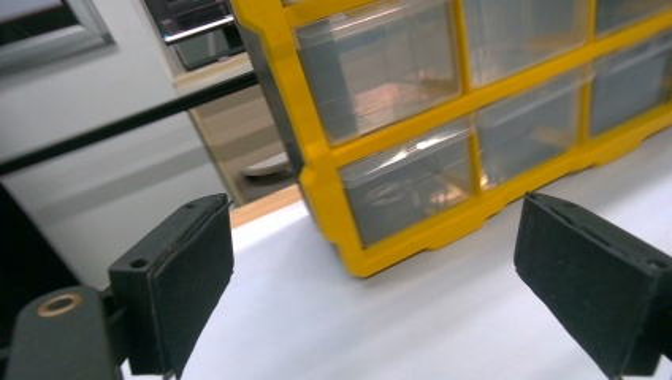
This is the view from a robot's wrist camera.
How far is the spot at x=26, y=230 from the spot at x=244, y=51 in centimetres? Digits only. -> 100.4
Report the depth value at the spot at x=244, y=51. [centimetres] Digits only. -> 143.3
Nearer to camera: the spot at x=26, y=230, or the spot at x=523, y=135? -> spot at x=523, y=135
